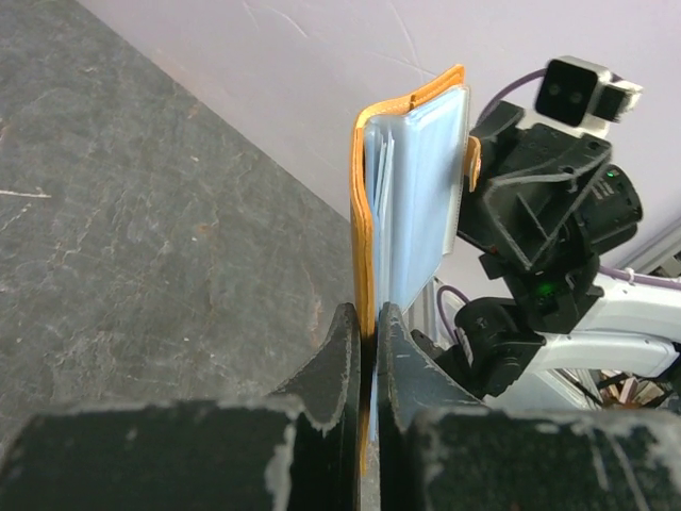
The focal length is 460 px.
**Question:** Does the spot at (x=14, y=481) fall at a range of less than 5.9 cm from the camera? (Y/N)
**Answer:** Y

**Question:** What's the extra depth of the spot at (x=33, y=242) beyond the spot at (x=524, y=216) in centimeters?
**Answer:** About 6.6 cm

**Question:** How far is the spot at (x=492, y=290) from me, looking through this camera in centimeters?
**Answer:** About 81.1 cm

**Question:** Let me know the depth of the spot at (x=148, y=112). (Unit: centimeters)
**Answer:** About 56.6 cm

